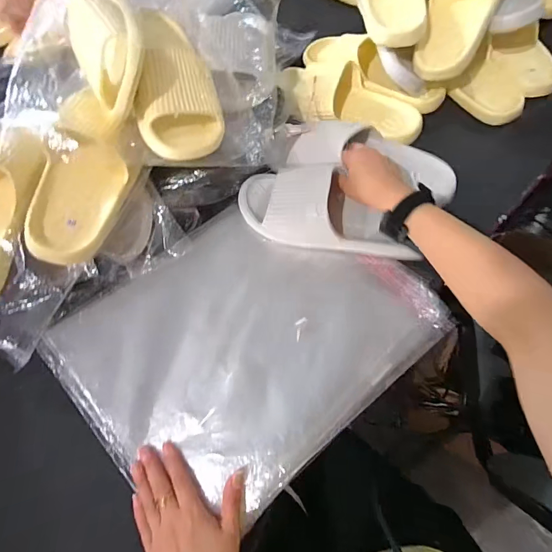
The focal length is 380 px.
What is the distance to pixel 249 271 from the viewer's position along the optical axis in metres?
0.504

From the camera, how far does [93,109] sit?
41.8cm

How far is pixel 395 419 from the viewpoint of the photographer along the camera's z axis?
952mm

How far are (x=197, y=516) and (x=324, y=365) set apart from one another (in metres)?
0.202

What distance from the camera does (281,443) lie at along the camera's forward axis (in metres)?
0.417

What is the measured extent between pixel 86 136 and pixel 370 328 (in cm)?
40.2

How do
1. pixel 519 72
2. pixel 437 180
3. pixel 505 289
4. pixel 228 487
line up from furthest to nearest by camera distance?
pixel 519 72, pixel 437 180, pixel 228 487, pixel 505 289

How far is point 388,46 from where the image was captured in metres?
0.561

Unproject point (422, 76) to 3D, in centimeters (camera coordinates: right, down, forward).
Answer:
(22.5, -30.7, 57.3)

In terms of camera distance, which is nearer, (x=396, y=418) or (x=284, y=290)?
(x=284, y=290)

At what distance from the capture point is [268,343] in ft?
1.534

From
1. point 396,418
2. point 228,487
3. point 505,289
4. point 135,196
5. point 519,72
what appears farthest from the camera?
point 396,418

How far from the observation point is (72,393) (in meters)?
0.434

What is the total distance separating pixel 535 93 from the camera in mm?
599

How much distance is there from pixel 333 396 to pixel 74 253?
339 mm

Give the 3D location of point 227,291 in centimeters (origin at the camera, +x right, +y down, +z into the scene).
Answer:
(-6.5, 2.0, 49.6)

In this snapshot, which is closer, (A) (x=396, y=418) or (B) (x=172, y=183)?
(B) (x=172, y=183)

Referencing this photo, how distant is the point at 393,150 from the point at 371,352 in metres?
0.313

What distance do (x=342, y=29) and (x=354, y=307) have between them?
1.846 ft

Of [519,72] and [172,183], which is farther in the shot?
[519,72]

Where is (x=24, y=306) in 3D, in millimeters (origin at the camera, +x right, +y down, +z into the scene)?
(-298, 36, 443)

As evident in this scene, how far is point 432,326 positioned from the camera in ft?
1.490

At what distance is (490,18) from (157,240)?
57.9 cm
